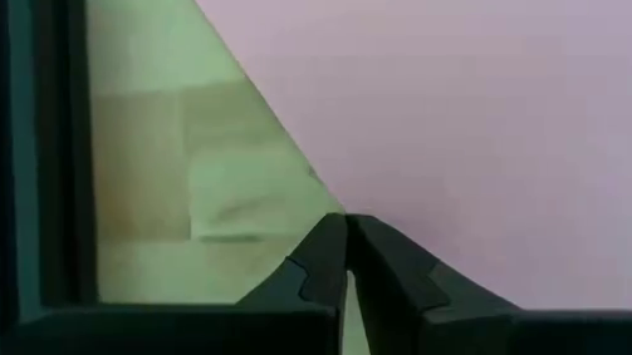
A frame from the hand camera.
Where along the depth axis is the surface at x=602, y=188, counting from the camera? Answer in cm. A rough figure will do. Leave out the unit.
10
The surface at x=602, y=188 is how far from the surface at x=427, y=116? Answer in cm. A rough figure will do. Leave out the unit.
5
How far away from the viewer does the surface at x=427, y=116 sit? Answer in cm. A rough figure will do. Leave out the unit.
11
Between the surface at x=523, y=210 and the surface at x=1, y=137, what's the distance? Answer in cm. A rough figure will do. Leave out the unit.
14
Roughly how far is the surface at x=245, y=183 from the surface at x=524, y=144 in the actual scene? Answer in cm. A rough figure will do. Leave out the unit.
7
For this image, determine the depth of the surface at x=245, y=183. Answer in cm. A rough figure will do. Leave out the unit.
11
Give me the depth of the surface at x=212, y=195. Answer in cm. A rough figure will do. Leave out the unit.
11
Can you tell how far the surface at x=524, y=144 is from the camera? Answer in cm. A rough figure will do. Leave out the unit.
10
